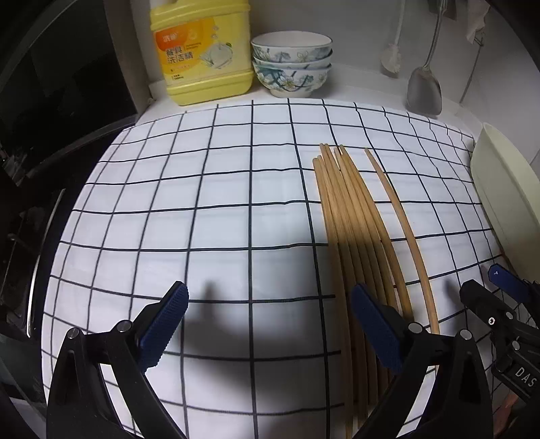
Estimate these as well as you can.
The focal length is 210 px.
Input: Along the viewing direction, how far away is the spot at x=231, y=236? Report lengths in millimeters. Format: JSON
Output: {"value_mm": 154}
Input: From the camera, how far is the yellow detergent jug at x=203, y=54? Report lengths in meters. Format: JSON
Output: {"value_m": 0.200}
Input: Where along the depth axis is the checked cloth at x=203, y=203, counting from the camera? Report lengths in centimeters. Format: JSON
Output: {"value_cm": 17.0}
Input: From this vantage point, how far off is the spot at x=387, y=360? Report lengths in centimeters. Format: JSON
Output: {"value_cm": 6.1}
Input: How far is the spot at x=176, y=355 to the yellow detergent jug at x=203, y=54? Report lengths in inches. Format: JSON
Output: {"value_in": 13.2}
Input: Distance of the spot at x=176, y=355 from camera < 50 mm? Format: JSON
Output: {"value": false}
